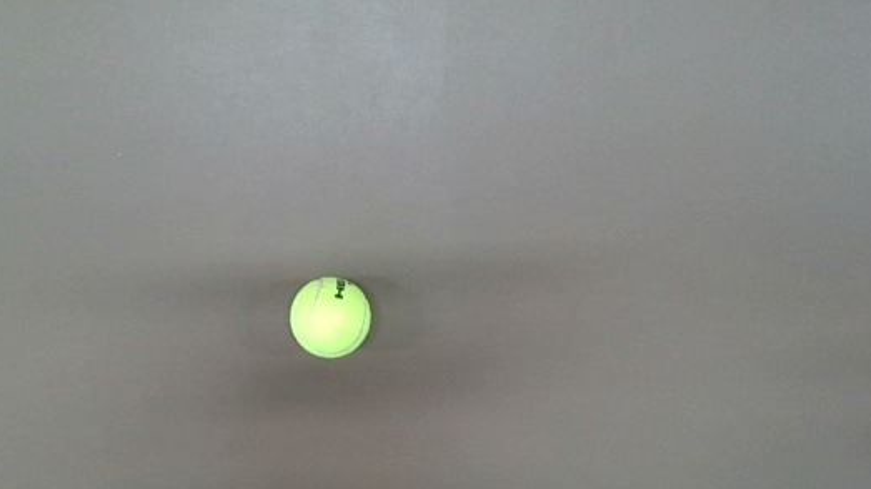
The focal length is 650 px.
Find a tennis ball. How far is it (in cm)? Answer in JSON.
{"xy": [332, 308], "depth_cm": 49.5}
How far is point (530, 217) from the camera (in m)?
0.549
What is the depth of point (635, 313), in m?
0.567
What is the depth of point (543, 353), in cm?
57.4
